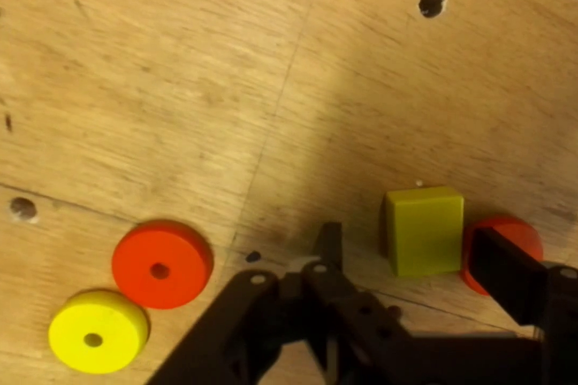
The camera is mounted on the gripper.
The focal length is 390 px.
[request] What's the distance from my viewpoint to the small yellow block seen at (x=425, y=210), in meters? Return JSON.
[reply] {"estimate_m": 0.149}
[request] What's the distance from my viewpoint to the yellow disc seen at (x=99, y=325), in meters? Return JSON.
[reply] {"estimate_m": 0.160}
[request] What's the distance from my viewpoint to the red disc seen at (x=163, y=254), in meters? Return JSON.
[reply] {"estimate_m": 0.153}
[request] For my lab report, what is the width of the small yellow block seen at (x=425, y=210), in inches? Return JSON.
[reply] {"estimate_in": 1.2}
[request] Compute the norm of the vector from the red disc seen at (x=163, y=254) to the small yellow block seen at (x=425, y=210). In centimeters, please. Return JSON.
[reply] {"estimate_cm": 10.3}
